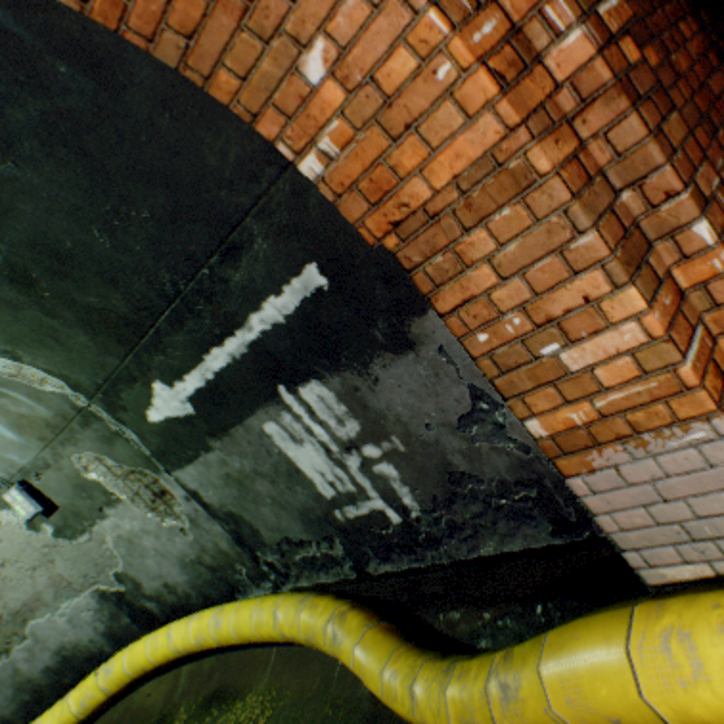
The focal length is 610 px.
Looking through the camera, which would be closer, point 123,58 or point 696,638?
point 696,638

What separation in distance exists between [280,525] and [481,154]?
175 inches

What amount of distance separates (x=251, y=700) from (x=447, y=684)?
3486mm

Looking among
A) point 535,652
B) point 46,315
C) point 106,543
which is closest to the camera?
point 535,652

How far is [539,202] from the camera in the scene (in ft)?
5.38

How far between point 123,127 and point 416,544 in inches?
123

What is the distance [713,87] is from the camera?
8.25ft

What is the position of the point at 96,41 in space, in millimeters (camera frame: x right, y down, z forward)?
(-1038, -1297, 2653)

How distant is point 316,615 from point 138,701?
4154mm

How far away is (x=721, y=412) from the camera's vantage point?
1.67 m

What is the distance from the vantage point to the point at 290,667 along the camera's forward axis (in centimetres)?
574

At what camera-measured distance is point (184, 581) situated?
7.37m

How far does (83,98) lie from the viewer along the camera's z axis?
9.64ft

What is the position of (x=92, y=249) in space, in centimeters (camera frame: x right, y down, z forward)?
(-157, -68, 399)

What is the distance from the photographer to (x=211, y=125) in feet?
9.53

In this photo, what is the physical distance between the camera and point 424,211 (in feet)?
6.22

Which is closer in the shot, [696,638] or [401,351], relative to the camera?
[696,638]

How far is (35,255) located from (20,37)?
1.73m

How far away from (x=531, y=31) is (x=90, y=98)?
2114 mm

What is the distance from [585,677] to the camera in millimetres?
2136

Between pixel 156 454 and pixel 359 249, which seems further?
pixel 156 454

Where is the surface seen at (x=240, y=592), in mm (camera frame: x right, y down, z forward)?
(-1237, 2473, 6923)

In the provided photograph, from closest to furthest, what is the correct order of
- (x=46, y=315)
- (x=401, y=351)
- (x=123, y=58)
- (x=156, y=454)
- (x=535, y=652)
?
(x=535, y=652) < (x=123, y=58) < (x=401, y=351) < (x=46, y=315) < (x=156, y=454)
